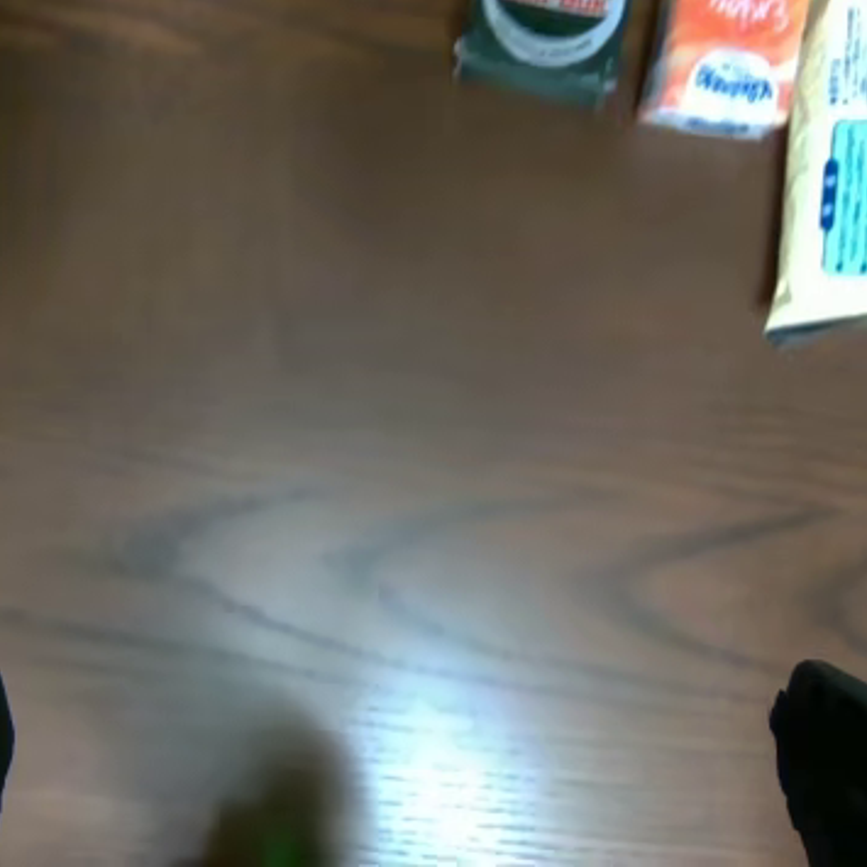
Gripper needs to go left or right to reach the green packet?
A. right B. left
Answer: A
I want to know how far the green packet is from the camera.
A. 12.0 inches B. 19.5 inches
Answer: A
